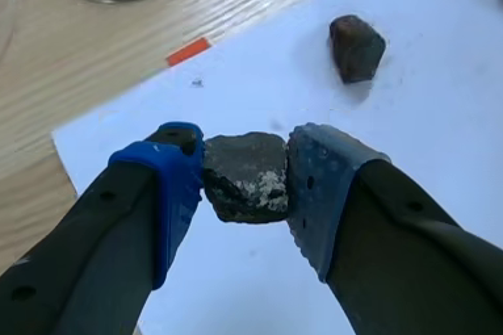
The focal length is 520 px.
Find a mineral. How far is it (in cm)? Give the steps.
Location: (248, 184)
Edge pixels: (244, 134), (246, 222)
Size in pixels = sqrt((246 - 244)**2 + (222 - 134)**2) = 88 px
Actual size ~ 2.4 cm
Depth = focal length * actual size / size in pixels = 520 * 2.4 / 88 = 14.2 cm
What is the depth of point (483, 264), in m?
0.076
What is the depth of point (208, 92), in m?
0.228
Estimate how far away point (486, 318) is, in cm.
7.1
